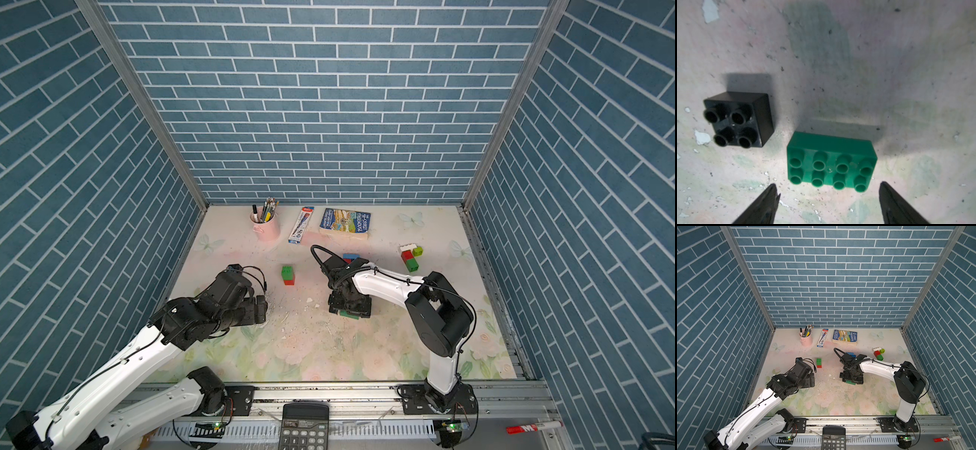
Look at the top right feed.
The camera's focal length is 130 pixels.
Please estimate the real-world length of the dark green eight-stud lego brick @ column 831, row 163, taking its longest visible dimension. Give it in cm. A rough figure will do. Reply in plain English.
The physical length of the dark green eight-stud lego brick @ column 831, row 163 comes to roughly 6cm.
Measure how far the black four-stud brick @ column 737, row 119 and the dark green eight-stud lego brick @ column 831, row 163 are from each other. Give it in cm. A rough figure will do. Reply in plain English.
The black four-stud brick @ column 737, row 119 and the dark green eight-stud lego brick @ column 831, row 163 sit about 7cm from each other.
